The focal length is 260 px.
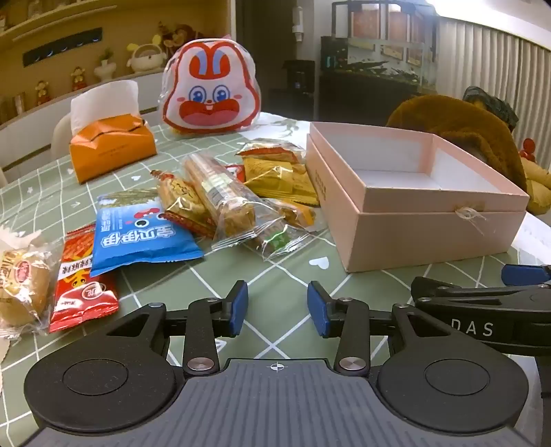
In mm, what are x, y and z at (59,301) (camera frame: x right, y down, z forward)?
(-160, 55, 135)

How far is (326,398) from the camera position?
48mm

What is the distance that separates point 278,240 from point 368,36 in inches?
121.08

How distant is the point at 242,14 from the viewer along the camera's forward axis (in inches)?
86.45

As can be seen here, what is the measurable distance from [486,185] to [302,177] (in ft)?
0.745

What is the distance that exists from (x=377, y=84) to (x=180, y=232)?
6.672ft

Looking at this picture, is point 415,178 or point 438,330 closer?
point 438,330

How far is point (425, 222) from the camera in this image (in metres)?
0.158

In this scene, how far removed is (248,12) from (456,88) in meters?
3.407

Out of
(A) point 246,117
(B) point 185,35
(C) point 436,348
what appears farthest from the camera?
(B) point 185,35

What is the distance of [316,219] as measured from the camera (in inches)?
9.46

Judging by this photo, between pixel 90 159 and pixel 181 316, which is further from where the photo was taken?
pixel 90 159

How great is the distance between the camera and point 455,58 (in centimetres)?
275.9

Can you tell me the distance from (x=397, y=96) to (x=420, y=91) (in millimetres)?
192

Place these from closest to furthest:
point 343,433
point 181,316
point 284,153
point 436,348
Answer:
point 343,433 → point 436,348 → point 181,316 → point 284,153

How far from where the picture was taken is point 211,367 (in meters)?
0.060

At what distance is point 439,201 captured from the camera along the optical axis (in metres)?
0.150

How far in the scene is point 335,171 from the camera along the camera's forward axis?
198 millimetres

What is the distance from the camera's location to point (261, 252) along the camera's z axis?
0.667 feet

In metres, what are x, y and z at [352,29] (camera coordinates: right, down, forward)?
(0.795, -2.051, 2.004)

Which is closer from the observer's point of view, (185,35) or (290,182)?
(290,182)

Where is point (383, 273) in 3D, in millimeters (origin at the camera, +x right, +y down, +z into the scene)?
(81, 34, 180)

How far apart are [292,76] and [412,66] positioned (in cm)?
109.0
